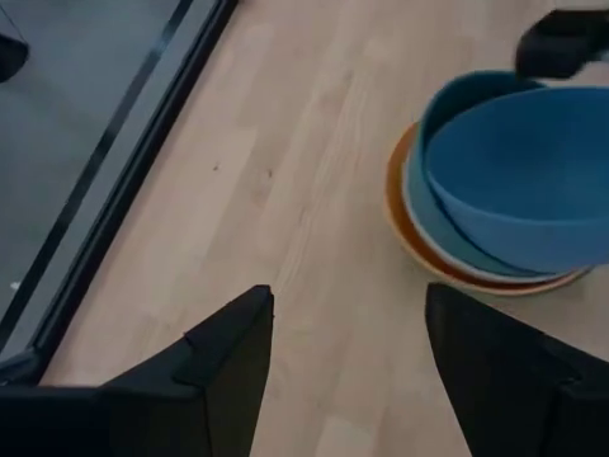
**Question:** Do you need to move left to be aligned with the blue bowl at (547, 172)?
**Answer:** No.

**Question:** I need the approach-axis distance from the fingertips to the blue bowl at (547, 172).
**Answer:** Approx. 18.9 cm.

